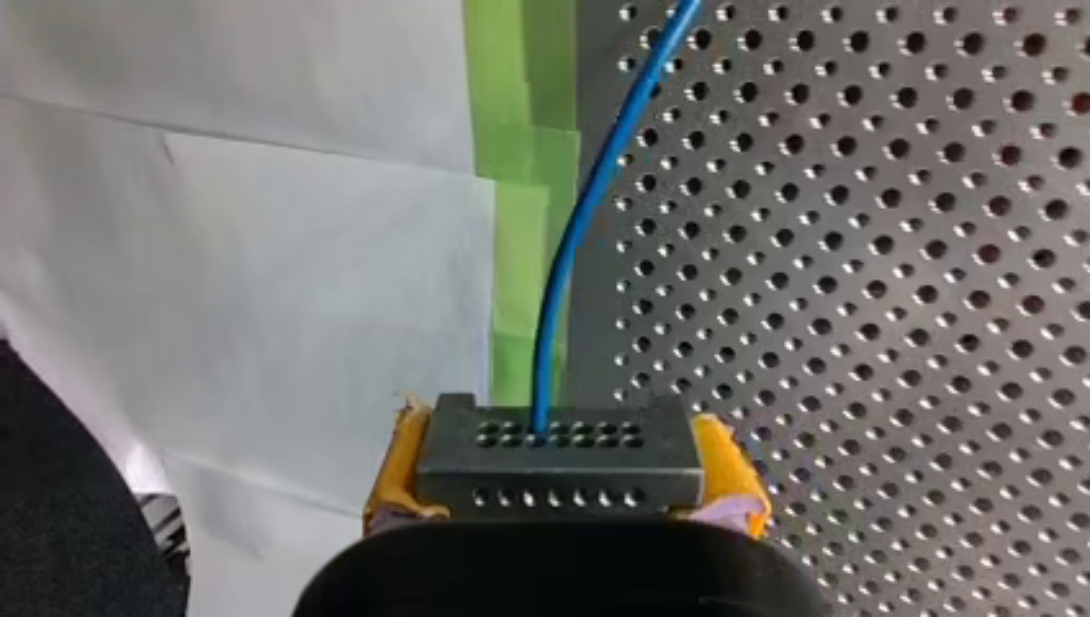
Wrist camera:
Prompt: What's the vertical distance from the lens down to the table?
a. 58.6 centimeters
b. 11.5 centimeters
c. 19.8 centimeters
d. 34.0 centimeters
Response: d. 34.0 centimeters

